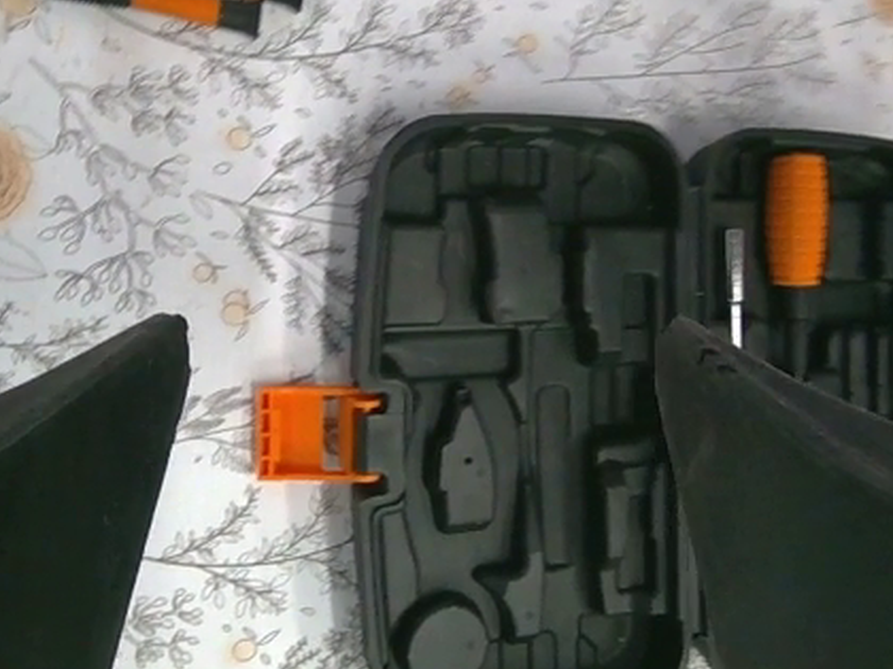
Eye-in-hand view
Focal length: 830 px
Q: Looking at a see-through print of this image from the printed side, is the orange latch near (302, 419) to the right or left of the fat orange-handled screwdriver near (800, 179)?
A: left
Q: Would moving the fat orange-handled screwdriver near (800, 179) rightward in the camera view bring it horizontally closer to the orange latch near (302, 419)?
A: no
